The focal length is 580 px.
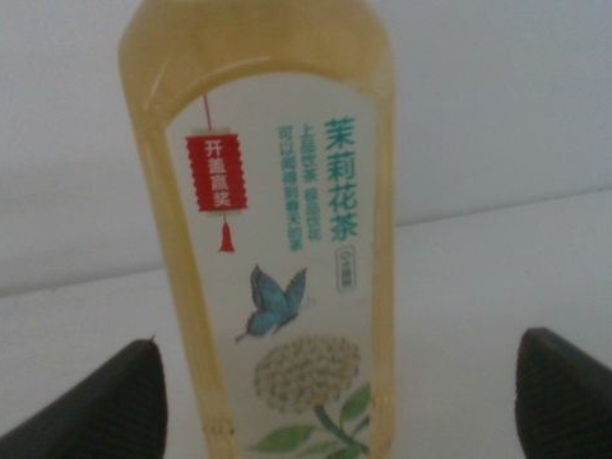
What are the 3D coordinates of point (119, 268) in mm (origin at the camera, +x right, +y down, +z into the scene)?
(-91, 19, 285)

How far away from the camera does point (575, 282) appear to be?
0.883ft

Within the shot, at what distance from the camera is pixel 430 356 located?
0.23 m

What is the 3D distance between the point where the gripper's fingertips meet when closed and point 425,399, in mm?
105

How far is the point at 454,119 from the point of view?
28.0 centimetres

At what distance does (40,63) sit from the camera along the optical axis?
230mm

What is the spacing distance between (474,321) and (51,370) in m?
0.18

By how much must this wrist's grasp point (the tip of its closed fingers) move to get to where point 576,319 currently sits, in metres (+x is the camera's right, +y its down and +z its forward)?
(0.109, 0.007, 0.126)

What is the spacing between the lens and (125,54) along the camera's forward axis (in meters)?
0.24

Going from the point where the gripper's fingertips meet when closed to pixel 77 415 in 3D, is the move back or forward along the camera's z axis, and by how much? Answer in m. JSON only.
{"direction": "back", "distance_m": 0.031}

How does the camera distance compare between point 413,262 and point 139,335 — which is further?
point 413,262

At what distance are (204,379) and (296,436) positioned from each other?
0.05 metres

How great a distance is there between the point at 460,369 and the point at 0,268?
210mm

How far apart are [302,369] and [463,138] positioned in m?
0.14

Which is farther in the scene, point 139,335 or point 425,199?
point 425,199

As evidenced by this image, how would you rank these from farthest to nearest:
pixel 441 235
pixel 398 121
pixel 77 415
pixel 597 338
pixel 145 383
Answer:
1. pixel 441 235
2. pixel 398 121
3. pixel 597 338
4. pixel 145 383
5. pixel 77 415

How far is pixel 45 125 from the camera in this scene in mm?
243

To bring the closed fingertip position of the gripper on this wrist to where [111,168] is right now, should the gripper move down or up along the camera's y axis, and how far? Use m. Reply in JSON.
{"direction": "up", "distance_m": 0.058}

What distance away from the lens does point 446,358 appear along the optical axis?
23.0 centimetres

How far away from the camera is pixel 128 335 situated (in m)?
0.25

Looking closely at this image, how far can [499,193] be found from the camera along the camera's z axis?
30.8 cm

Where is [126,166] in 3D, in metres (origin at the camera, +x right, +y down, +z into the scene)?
(-0.080, -0.028, 0.260)

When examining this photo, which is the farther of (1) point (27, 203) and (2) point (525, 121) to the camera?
(2) point (525, 121)

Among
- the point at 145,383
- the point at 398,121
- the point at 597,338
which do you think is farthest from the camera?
the point at 398,121

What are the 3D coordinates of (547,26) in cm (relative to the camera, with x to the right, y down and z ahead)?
(11.2, -9.4, 26.6)

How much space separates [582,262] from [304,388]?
0.16 m

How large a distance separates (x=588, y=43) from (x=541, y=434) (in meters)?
0.23
